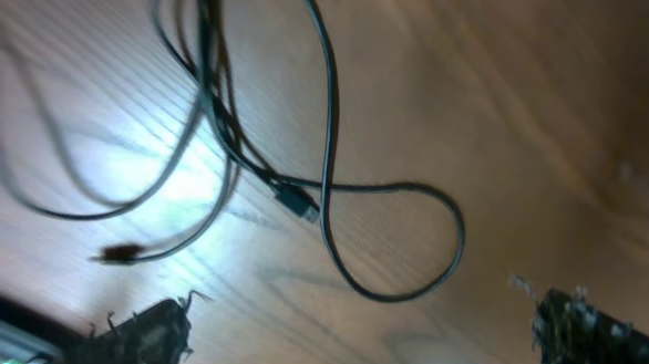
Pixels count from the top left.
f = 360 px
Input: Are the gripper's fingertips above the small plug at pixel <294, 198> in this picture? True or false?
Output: False.
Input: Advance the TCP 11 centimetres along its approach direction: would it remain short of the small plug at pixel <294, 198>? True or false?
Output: true
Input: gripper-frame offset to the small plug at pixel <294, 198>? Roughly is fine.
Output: You'd move 2 inches left, 2 inches down and 8 inches forward.
